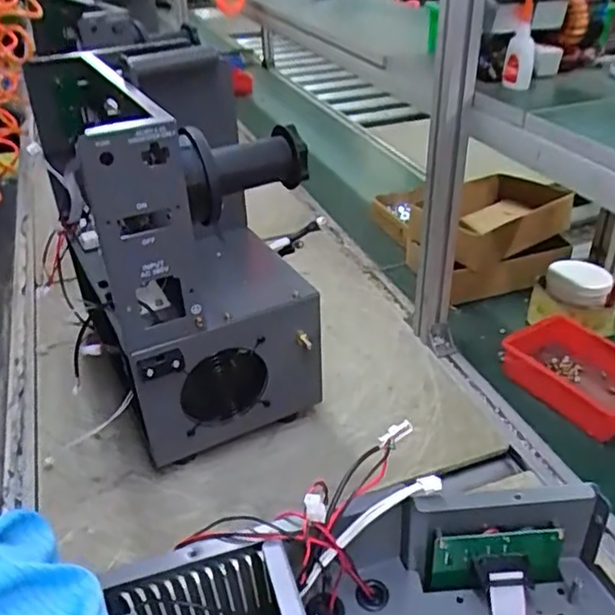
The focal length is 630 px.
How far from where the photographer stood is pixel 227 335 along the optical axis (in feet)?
2.427

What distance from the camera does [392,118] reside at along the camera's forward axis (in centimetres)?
206.6

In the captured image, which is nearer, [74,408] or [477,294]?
[74,408]

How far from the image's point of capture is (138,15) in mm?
1217

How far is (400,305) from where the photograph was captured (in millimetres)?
1126

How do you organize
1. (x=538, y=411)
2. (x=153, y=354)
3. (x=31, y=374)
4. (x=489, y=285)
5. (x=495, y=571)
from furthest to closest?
(x=489, y=285), (x=31, y=374), (x=538, y=411), (x=153, y=354), (x=495, y=571)

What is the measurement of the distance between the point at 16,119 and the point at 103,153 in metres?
0.893

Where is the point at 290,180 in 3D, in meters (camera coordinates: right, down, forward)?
(-0.019, -0.146, 0.723)

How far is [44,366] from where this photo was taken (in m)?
1.018

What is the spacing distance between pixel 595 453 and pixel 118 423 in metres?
0.647

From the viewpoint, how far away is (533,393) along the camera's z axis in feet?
2.961

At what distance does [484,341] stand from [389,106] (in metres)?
1.201

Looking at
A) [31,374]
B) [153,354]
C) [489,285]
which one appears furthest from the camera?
[489,285]

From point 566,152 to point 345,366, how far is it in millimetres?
440

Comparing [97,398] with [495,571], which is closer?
[495,571]

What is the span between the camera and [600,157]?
0.681 metres

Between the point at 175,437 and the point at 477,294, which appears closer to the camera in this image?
the point at 175,437

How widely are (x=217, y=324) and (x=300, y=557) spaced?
326 millimetres

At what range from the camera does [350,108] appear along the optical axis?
2.445 metres

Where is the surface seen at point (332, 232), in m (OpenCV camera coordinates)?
(0.053, -0.160, 1.346)

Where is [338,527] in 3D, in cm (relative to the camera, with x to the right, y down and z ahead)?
(2.4, 16.6, 47.5)

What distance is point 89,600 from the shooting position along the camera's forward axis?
0.326m

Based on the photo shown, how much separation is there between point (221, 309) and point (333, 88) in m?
2.088
